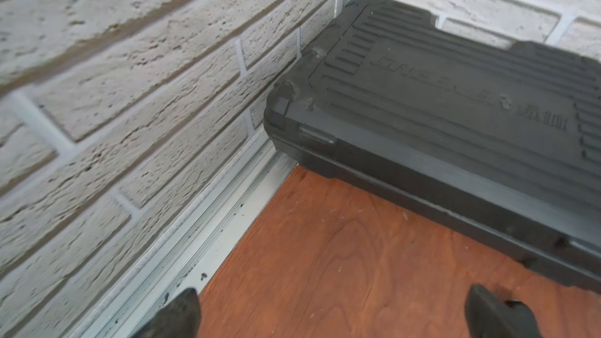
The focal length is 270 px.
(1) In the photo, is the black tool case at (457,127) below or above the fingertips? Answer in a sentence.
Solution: In the photo, the black tool case at (457,127) is above the fingertips.
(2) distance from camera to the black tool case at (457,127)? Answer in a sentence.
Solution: The black tool case at (457,127) lies at roughly 25.5 cm from the camera.
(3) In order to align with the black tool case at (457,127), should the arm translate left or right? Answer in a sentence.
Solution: For alignment with the black tool case at (457,127), the direction of travel is right.
